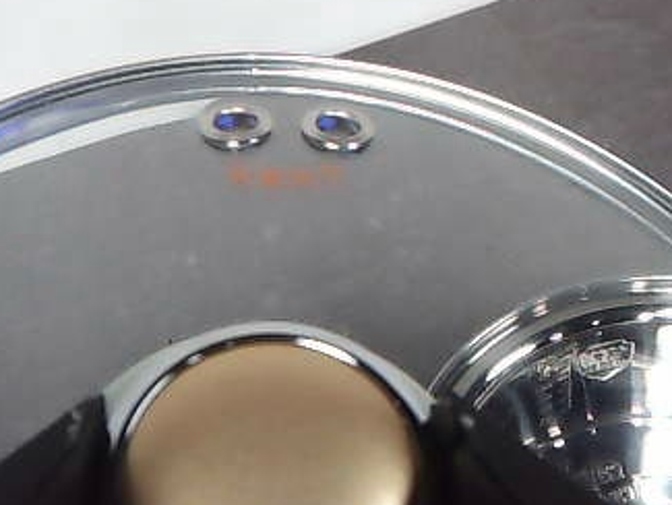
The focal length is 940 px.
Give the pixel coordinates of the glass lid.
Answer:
(9, 276)

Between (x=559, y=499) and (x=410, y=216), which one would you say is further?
(x=410, y=216)

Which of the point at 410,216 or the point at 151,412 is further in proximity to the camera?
the point at 410,216

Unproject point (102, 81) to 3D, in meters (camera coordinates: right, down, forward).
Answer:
(-0.051, -0.037, 0.201)

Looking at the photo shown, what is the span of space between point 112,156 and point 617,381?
0.36m

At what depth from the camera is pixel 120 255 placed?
2.087 feet

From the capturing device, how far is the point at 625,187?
0.20 meters

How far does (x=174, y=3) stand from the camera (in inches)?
31.06

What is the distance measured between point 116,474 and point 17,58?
2.407 ft

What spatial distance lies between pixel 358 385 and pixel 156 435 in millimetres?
26

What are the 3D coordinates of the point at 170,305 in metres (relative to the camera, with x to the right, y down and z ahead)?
(-0.110, 0.035, 0.619)

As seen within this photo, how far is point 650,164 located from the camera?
2.330 ft

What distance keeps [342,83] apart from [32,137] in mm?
69

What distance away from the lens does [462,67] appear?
2.772ft

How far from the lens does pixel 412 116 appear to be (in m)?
0.21

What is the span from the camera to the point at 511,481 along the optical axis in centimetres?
10.4

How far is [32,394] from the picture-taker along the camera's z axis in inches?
24.38

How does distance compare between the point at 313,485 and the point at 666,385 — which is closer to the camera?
the point at 313,485
